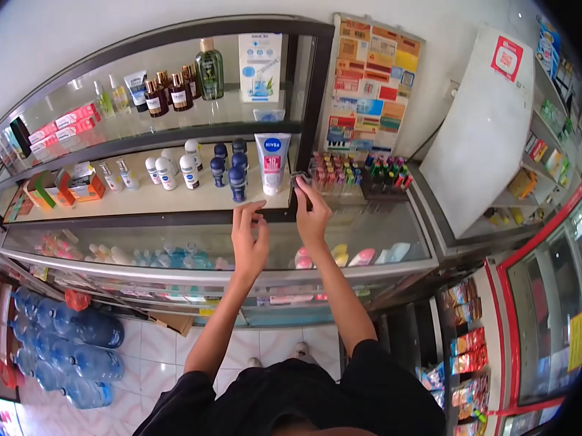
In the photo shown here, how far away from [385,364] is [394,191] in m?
0.735

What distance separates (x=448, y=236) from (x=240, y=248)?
670 millimetres

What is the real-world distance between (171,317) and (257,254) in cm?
104.8

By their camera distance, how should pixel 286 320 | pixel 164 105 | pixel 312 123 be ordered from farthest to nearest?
pixel 286 320, pixel 312 123, pixel 164 105

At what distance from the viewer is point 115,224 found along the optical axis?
0.577 m

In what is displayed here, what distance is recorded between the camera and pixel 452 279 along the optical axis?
3.724 ft

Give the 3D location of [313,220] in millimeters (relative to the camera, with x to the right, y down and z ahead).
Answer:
(45, 5, 450)

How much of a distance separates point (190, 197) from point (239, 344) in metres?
1.087

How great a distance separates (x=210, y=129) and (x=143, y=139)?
0.193m

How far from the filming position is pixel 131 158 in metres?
0.628

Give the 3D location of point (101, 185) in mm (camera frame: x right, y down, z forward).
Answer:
(-570, -104, 490)

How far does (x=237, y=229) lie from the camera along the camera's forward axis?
389 millimetres

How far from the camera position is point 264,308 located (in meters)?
1.086

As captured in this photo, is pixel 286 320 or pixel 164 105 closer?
pixel 164 105

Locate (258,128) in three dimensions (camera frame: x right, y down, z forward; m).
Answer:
(-0.077, -0.222, 0.516)

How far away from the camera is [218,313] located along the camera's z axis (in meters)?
0.370

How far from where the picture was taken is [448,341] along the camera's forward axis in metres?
0.526

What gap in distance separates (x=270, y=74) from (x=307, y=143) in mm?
305

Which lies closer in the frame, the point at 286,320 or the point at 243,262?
the point at 243,262

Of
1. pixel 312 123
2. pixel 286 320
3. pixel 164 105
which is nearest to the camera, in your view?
pixel 164 105

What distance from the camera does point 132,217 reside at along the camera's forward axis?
0.555m

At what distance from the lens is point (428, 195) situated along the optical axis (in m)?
0.708
